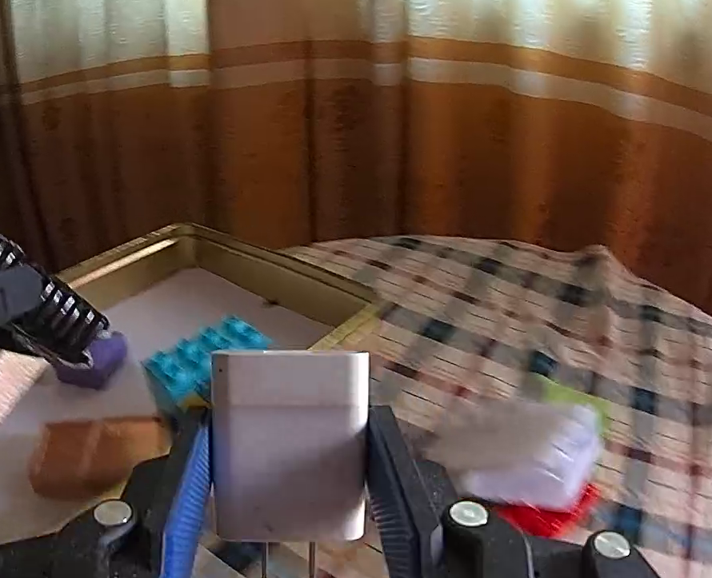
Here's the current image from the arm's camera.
Query: How much farther from the viewer is the surface at 37,385 than the white charger at 293,447? Roughly is fine.
Result: Depth difference is 158 mm.
Query: From the camera's point of view, is the surface at 240,235 more than 400 mm away?
Result: yes
Query: depth from camera for the surface at 402,231
Roughly is fine.
Result: The depth is 792 mm.
Query: For the surface at 271,211 and the surface at 369,488, whose distance to the camera is larger?
Result: The surface at 271,211 is farther.
Query: The surface at 369,488 and the white charger at 293,447: distance? Roughly is fine.
Result: That's roughly 20 mm.
Query: Based on this photo, what's the distance between the surface at 452,412 and the surface at 240,235? Roughly is fine.
Result: I get 614 mm.
Query: Distance, the surface at 37,385 to the surface at 519,1? Roughly is fine.
Result: About 681 mm, straight-line.
Query: Please tell me the depth of the surface at 452,412 as seen from the camera. Roughly is fine.
Result: It's roughly 287 mm from the lens.
